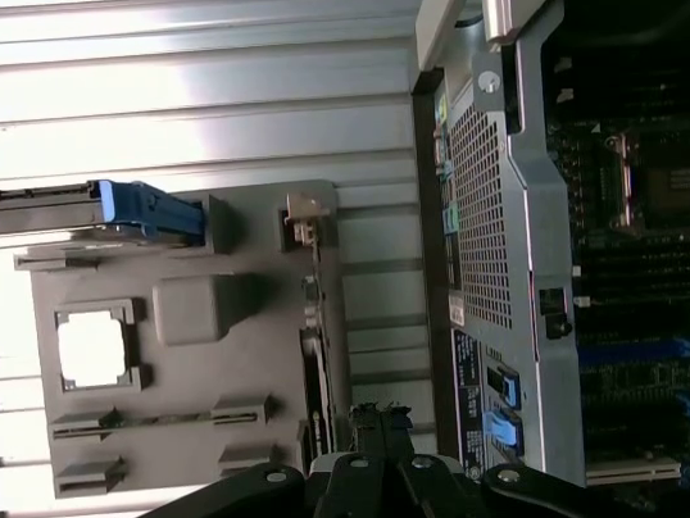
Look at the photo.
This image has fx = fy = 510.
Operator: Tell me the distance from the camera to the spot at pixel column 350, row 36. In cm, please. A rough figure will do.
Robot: 36
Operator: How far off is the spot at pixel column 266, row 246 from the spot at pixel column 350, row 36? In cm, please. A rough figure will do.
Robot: 16
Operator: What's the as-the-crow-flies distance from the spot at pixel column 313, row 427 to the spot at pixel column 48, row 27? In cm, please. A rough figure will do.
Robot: 34
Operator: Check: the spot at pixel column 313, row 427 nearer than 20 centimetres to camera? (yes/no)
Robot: No
